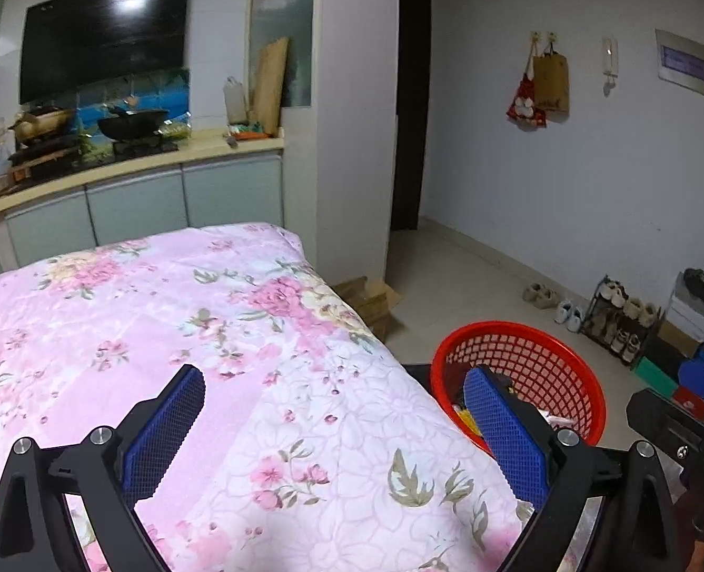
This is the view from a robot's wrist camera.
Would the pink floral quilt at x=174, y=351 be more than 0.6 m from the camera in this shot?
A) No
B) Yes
A
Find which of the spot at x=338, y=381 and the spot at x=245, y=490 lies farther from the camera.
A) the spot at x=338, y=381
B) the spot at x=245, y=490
A
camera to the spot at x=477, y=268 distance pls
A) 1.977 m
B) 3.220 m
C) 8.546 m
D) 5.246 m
A
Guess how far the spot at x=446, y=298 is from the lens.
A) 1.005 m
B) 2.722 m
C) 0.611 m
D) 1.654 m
D
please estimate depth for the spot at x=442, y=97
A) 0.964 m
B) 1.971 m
B
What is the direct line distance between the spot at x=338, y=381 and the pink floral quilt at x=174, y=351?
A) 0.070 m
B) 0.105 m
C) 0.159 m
C
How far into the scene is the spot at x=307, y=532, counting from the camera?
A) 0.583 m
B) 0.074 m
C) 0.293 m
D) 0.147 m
D
